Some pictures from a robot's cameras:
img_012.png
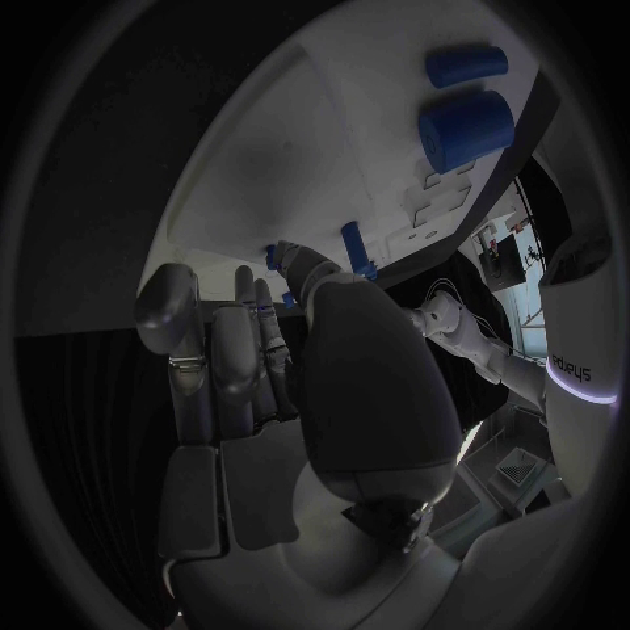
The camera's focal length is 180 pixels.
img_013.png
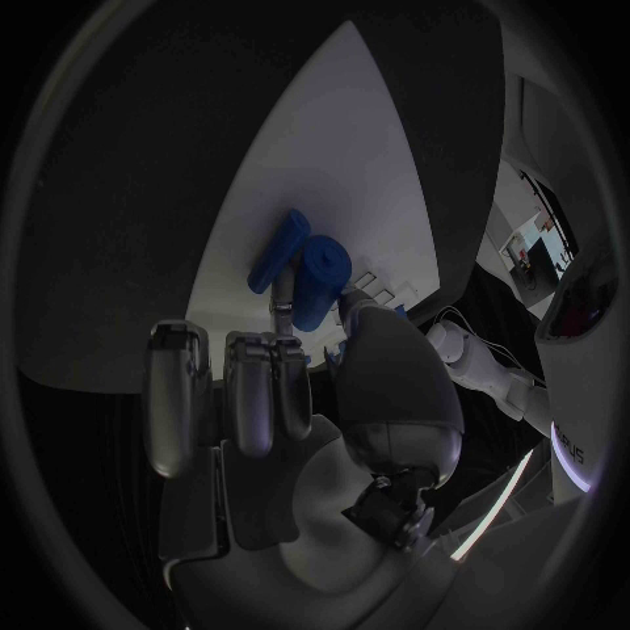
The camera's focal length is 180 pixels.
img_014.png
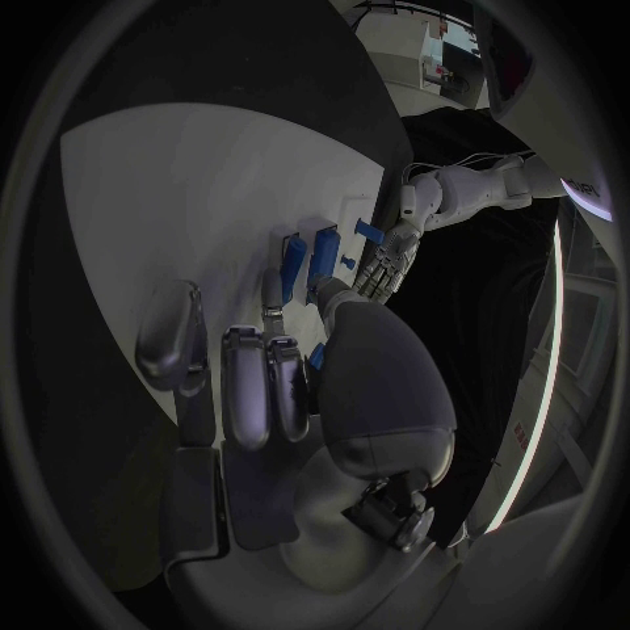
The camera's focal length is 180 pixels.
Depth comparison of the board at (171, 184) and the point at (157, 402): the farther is the point at (157, 402).
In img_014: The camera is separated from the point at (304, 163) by 12.1 centimeters.
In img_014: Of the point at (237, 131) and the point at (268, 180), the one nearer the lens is the point at (237, 131).
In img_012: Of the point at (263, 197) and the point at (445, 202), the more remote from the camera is the point at (445, 202).
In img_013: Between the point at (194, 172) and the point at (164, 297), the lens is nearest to the point at (194, 172).
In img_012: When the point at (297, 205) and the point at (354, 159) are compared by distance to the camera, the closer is the point at (354, 159).
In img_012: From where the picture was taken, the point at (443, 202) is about 13.8 centimeters away.
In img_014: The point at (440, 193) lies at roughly 32.5 centimeters from the camera.
